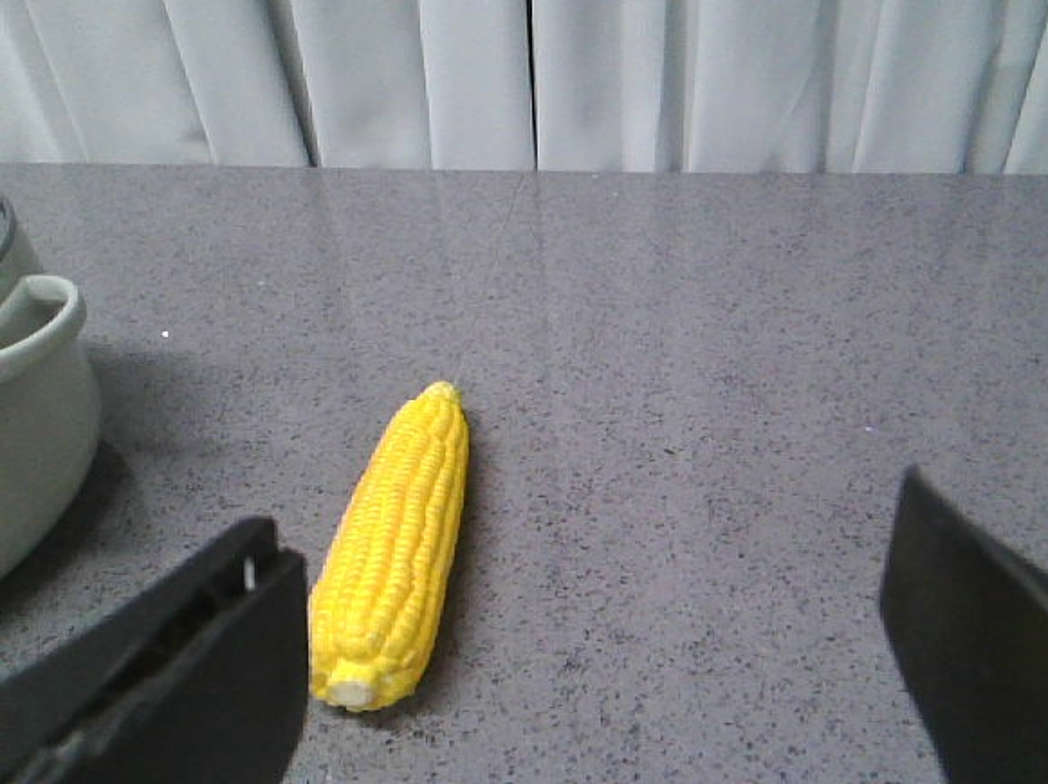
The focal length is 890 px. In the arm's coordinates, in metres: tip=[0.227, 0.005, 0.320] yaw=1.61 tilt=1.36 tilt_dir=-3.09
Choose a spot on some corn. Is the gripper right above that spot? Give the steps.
Corn: at (379, 593)
Where the gripper would land: below the picture
Offset right in the picture ≈ -0.084 m
Offset up in the picture ≈ 0.143 m
Picture right, in the arm's axes = (cos(yaw), sin(yaw)) = (cos(1.61), sin(1.61)) = (-0.039, 0.999)
Picture up, in the arm's axes = (-sin(yaw), cos(yaw)) = (-0.999, -0.039)
Move = offset right × picture right + offset up × picture up = -0.084 × (-0.039, 0.999) + 0.143 × (-0.999, -0.039) = (-0.140, -0.089) m
Target = tip + move = (0.227, 0.005) + (-0.140, -0.089) = (0.087, -0.084) m
Length of the move = √((-0.140)² + (-0.089)²) = 0.166 m
Lined up (within 0.02 m)? 0.166 ≥ 0.02, so no
